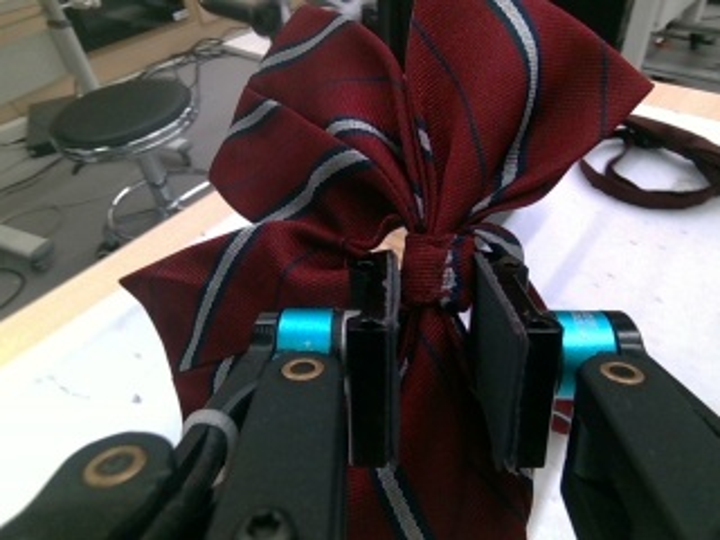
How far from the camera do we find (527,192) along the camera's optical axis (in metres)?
0.11

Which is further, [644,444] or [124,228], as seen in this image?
[124,228]

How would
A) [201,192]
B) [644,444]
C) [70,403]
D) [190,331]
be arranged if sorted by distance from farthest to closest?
[201,192]
[70,403]
[190,331]
[644,444]

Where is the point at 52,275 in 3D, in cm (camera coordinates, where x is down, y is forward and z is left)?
(1.5, 138.1, 84.0)

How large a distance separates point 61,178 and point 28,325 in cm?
164.6

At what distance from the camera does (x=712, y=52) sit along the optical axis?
1959 mm

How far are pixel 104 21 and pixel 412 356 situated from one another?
2754 millimetres

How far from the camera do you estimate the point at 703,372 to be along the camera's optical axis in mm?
264

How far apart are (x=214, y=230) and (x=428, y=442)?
0.35 meters

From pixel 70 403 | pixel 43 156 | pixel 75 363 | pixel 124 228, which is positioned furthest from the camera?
pixel 43 156

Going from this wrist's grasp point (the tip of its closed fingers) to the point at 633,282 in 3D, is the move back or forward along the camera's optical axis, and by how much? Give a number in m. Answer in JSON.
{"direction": "forward", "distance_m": 0.204}

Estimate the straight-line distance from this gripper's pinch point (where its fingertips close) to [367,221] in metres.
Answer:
0.03

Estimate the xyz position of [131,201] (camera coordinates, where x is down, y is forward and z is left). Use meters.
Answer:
(-0.213, 1.548, 0.703)

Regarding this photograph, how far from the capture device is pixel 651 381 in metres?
0.06

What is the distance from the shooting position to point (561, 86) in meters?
0.10

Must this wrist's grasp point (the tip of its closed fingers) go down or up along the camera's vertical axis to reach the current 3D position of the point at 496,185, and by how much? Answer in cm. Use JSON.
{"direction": "up", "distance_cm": 2.7}

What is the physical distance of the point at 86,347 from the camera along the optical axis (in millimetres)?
323

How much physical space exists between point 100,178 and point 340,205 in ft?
6.14

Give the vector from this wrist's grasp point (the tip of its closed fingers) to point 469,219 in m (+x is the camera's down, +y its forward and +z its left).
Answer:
(-0.019, -0.001, -0.009)

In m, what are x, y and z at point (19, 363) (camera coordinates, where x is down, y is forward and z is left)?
(0.059, 0.319, 0.215)

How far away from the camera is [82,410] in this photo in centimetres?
28.9

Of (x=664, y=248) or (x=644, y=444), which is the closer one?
(x=644, y=444)

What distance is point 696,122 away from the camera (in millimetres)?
457

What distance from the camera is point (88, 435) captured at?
0.906 ft

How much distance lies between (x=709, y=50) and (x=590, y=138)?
2.53 m

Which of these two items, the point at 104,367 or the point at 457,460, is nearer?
the point at 457,460

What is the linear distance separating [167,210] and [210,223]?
1016mm
